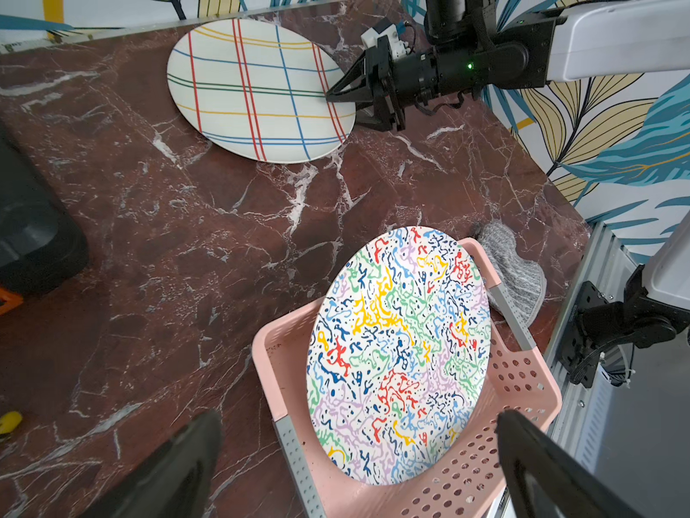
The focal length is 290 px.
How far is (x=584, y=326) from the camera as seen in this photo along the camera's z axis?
0.481 metres

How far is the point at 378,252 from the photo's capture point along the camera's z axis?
288 mm

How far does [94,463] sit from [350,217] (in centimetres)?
34.0

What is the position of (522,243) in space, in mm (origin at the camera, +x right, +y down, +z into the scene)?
(337, -27, 535)

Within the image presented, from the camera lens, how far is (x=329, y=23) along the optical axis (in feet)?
1.821

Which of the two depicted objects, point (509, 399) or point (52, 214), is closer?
point (52, 214)

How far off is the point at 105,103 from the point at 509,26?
1.508 feet

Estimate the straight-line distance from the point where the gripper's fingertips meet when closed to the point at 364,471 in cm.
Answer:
23.8

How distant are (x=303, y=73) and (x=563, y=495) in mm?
536

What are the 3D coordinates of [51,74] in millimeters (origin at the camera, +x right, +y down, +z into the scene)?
(-324, -192, 335)

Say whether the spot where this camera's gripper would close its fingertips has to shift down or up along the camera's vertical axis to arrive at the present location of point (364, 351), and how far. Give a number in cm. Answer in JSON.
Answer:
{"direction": "down", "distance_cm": 3.6}

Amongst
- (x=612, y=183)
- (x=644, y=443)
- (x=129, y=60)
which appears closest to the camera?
(x=129, y=60)

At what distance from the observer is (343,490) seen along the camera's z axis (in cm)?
29.0

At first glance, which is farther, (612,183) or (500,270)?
(612,183)

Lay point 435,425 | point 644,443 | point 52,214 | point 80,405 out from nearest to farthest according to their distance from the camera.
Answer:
point 52,214 < point 80,405 < point 435,425 < point 644,443

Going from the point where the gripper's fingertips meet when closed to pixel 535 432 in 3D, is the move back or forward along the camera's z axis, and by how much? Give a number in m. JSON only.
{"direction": "back", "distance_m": 0.018}

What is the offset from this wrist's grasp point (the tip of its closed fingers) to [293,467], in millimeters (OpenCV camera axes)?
(-41, 91, 117)

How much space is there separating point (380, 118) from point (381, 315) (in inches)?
10.79

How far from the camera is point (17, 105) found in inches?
12.26

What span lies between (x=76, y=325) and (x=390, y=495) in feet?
1.100

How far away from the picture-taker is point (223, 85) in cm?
40.6

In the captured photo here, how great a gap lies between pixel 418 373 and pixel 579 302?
0.399 meters

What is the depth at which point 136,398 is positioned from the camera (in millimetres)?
262

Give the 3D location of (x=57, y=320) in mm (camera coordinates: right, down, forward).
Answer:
(-249, 50, 263)

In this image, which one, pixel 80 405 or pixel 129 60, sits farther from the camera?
pixel 129 60

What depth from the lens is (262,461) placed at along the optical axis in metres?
0.277

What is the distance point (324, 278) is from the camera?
0.365 meters
